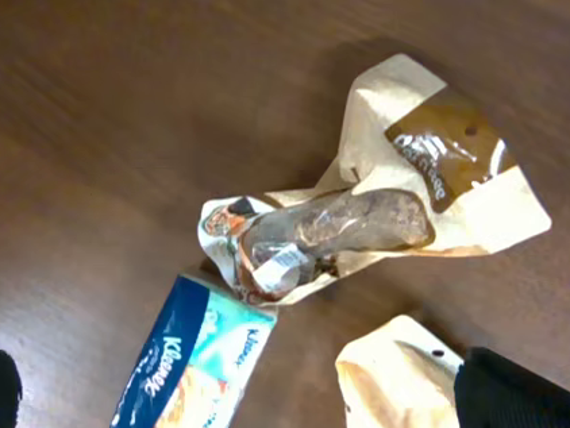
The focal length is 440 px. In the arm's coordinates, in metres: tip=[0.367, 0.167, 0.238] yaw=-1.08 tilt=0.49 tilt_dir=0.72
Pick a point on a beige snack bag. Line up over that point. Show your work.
Beige snack bag: at (422, 192)
Going straight down, the gripper lands at: (284, 275)
Offset right in the image ≈ 0.089 m
Offset up in the image ≈ 0.056 m
Image right, in the arm's axes = (cos(yaw), sin(yaw)) = (cos(-1.08), sin(-1.08)) = (0.471, -0.882)
Image up, in the arm's axes = (-sin(yaw), cos(yaw)) = (0.882, 0.471)
Move = offset right * image right + offset up * image up = 0.089 * (0.471, -0.882) + 0.056 * (0.882, 0.471) = (0.091, -0.052) m
New position = tip + move = (0.367, 0.167) + (0.091, -0.052) = (0.458, 0.115) m
Distance to move = sqrt(0.091^2 + (-0.052)^2) = 0.105 m
Lined up before moving (within 0.02 m)? 0.105 >= 0.02, so no
